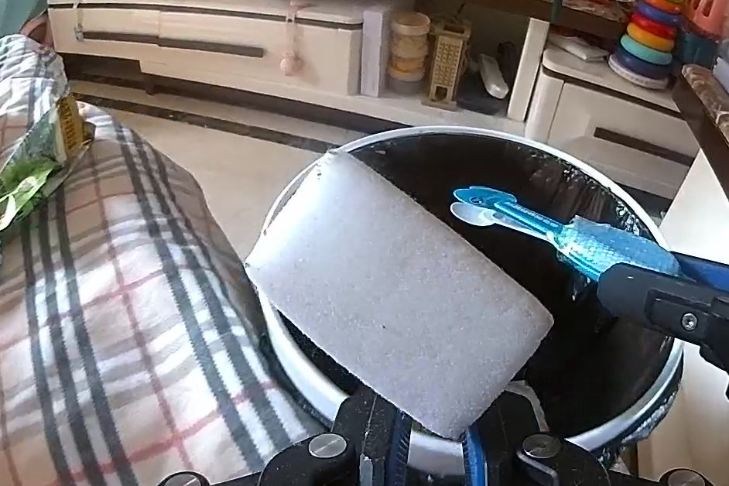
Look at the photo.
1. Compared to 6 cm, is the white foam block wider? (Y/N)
N
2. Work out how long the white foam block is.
5 cm
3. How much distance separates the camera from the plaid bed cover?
16 cm
